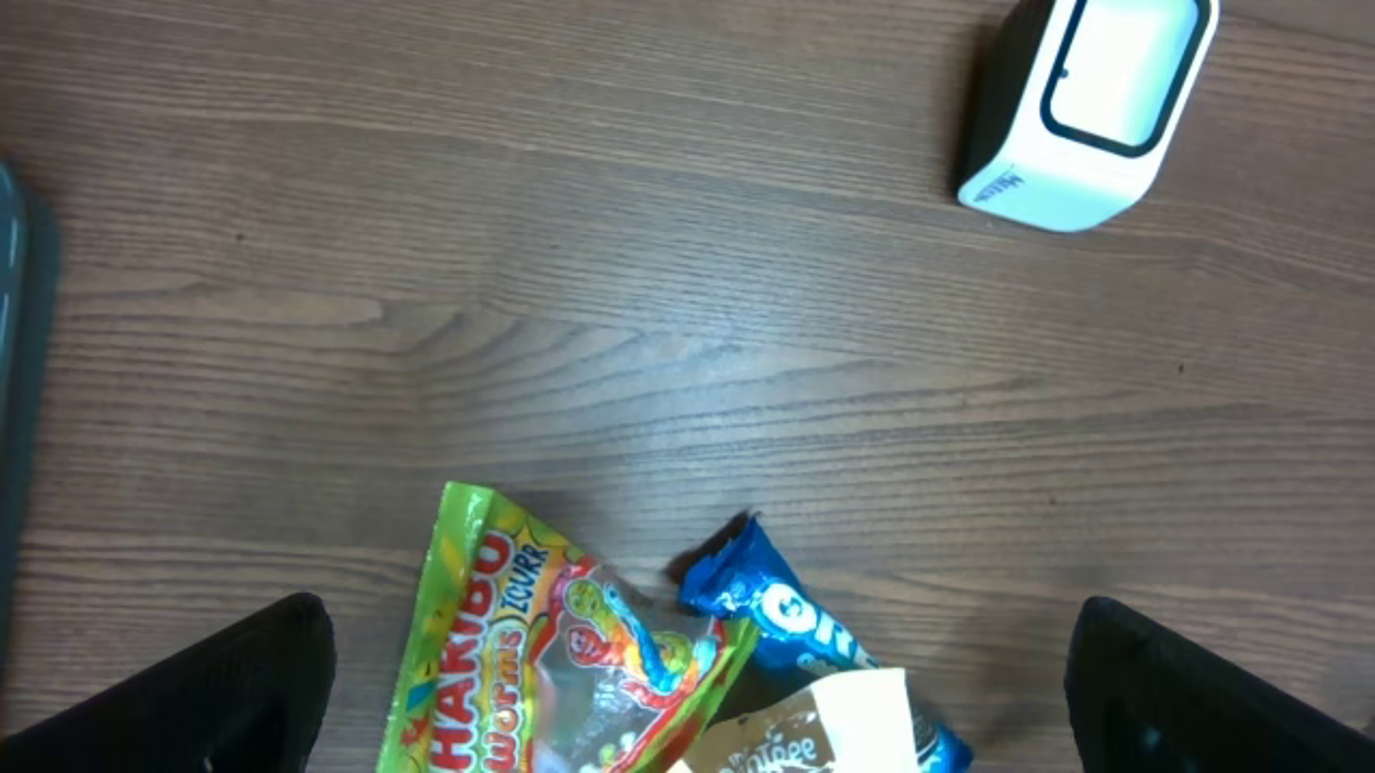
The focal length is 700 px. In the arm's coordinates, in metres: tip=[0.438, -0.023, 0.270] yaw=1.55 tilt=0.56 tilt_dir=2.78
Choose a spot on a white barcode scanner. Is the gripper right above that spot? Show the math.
White barcode scanner: pixel (1096, 61)
Going straight down, the gripper lands at: (579, 485)
Error right in the picture ≈ 0.246 m
Error up in the picture ≈ 0.216 m
Picture right, in the arm's axes = (cos(yaw), sin(yaw)) = (cos(1.55), sin(1.55)) = (0.021, 1.000)
Picture up, in the arm's axes = (-sin(yaw), cos(yaw)) = (-1.000, 0.021)
Move = error right * picture right + error up * picture up = 0.246 * (0.021, 1.000) + 0.216 * (-1.000, 0.021) = (-0.211, 0.251) m
New position = tip + move = (0.438, -0.023) + (-0.211, 0.251) = (0.227, 0.228) m
Length of the move = sqrt((-0.211)^2 + 0.251^2) = 0.328 m
Lined up (within 0.02 m)? 0.328 >= 0.02, so no
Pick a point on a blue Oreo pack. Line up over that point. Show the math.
Blue Oreo pack: pixel (742, 582)
Going straight down, the gripper lands at: (579, 485)
Error right in the picture ≈ 0.081 m
Error up in the picture ≈ -0.046 m
Picture right, in the arm's axes = (cos(yaw), sin(yaw)) = (cos(1.55), sin(1.55)) = (0.021, 1.000)
Picture up, in the arm's axes = (-sin(yaw), cos(yaw)) = (-1.000, 0.021)
Move = error right * picture right + error up * picture up = 0.081 * (0.021, 1.000) + (-0.046) * (-1.000, 0.021) = (0.048, 0.080) m
New position = tip + move = (0.438, -0.023) + (0.048, 0.080) = (0.486, 0.057) m
Length of the move = sqrt(0.048^2 + 0.080^2) = 0.093 m
Lined up to begin with (within 0.02 m)? 0.093 >= 0.02, so no
